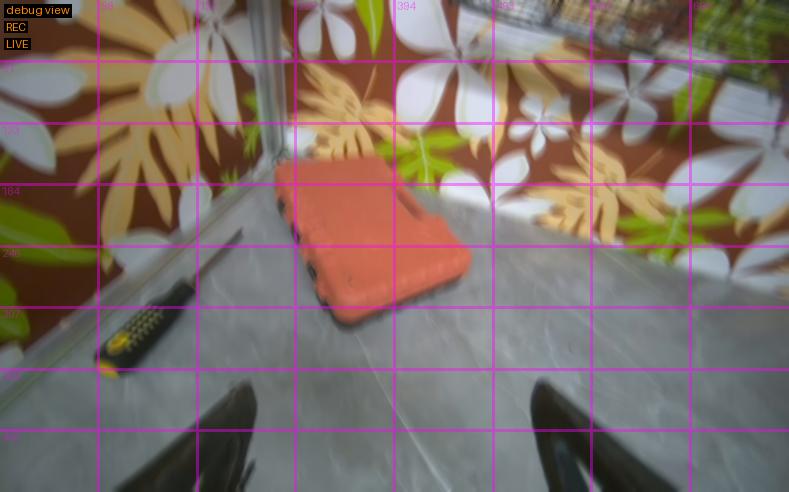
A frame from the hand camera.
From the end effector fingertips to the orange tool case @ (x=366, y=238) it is 25.0 centimetres.
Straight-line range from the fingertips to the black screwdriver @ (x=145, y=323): 27.3 centimetres.
